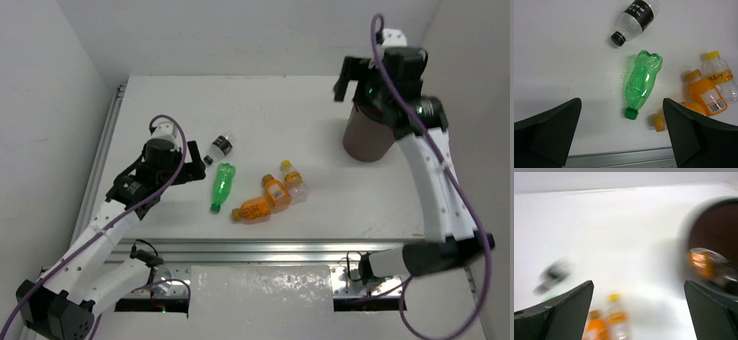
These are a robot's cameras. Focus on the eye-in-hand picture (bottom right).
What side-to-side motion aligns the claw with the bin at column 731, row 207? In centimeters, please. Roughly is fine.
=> Approximately 19 cm right.
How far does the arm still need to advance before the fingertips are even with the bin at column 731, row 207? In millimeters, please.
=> The bin at column 731, row 207: 202 mm.
